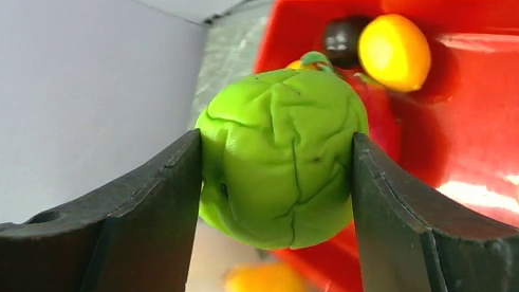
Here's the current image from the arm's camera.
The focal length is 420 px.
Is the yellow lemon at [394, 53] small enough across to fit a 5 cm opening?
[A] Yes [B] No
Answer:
B
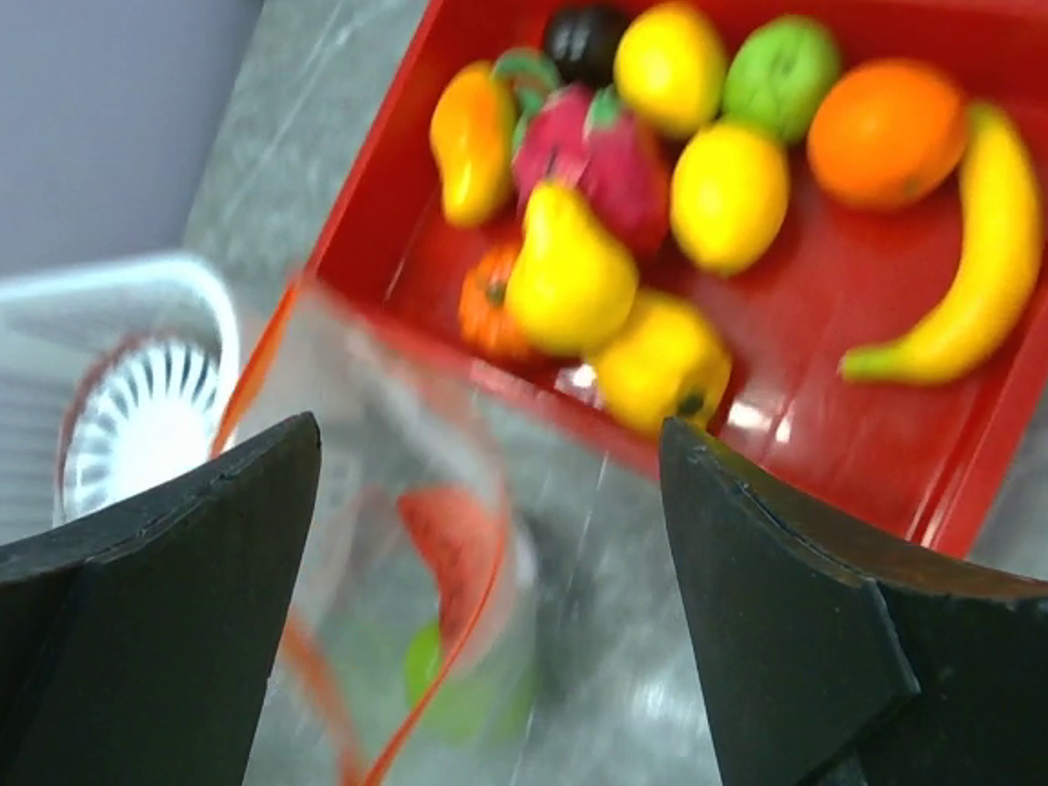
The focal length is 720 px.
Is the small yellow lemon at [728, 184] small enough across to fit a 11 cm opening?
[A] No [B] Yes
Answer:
B
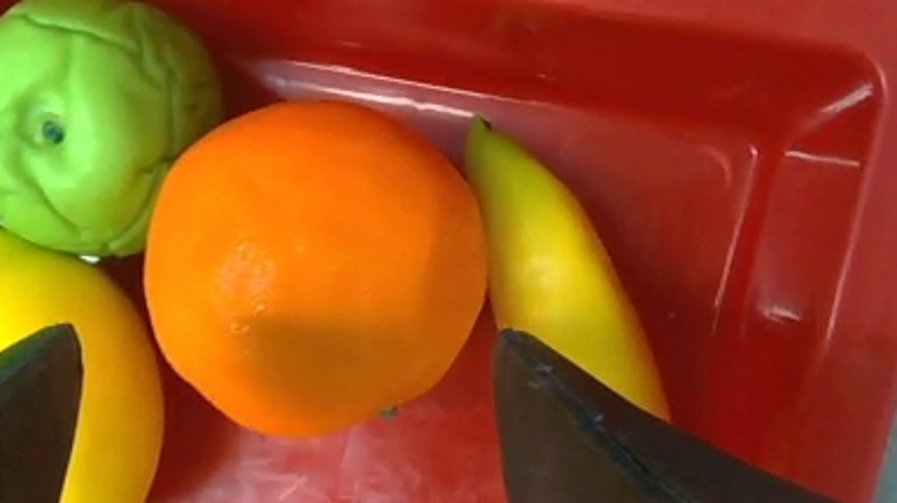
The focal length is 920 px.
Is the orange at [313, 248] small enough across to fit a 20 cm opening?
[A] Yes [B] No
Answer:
A
